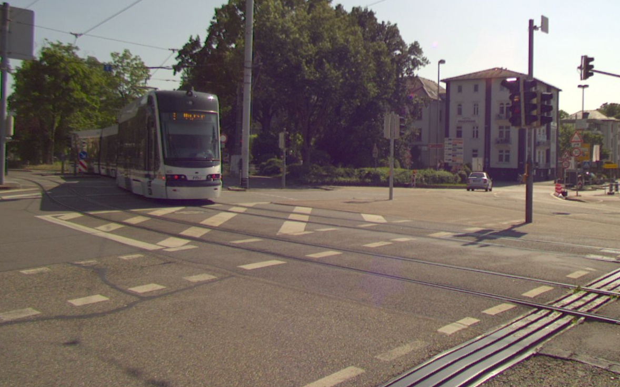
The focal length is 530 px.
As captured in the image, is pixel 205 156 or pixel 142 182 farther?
pixel 142 182

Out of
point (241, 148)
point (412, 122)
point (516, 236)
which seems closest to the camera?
point (516, 236)

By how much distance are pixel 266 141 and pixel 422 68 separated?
843 inches

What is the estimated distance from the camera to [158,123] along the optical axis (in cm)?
1703

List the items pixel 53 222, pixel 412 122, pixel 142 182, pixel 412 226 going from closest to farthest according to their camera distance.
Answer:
pixel 412 226 < pixel 53 222 < pixel 142 182 < pixel 412 122

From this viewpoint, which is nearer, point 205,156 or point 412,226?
point 412,226

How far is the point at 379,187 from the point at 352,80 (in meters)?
10.3

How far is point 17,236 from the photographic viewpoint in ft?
36.6

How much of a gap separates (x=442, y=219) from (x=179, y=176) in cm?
779

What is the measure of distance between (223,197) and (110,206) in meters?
4.50

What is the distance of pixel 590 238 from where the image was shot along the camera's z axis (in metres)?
9.35

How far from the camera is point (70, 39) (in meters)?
16.9

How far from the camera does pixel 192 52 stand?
55645 millimetres

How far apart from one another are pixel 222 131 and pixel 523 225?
388 inches

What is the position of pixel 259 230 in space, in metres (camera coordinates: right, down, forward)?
(-1.04, 0.73, 11.45)

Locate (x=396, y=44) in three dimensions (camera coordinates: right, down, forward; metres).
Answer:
(10.18, -17.04, 60.03)

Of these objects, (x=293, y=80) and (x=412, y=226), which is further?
(x=293, y=80)

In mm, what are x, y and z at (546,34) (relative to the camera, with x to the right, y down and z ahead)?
(5643, -3695, 11735)

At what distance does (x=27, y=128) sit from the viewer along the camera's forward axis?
70136mm

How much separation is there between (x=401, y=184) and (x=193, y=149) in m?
29.5

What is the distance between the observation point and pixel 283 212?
15683 mm

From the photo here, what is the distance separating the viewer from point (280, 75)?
35284 millimetres

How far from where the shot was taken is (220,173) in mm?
16561
